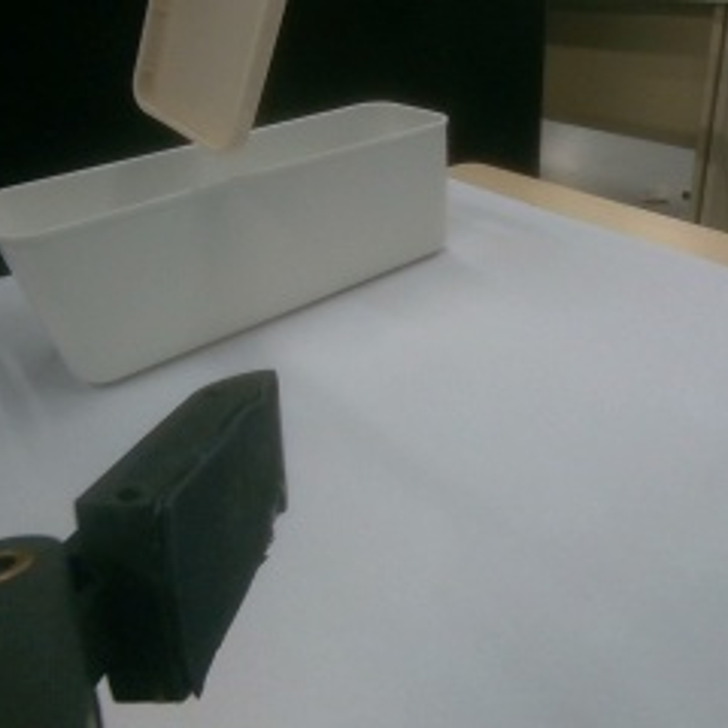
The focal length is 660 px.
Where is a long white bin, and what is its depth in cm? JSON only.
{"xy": [168, 247], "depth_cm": 35.4}
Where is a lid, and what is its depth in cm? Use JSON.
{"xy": [207, 37], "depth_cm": 33.3}
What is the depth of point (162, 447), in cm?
7.5
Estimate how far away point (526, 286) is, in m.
0.44
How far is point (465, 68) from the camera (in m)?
1.24
